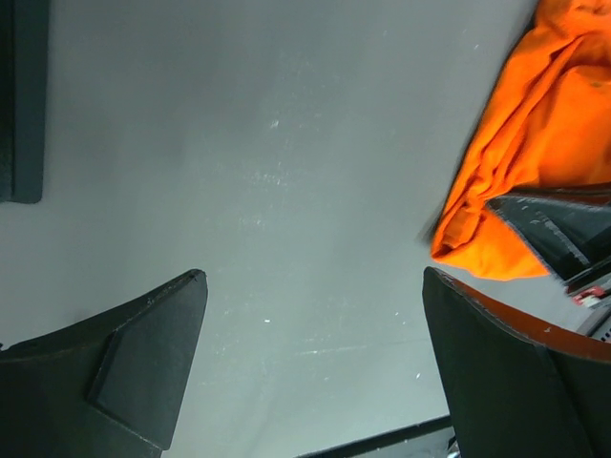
**So is the orange cloth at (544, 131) left of the fingers, or right of them?**
right

**Depth to the orange cloth, please. No need to be exact. Spell it out.**
two hundred thirty-seven millimetres

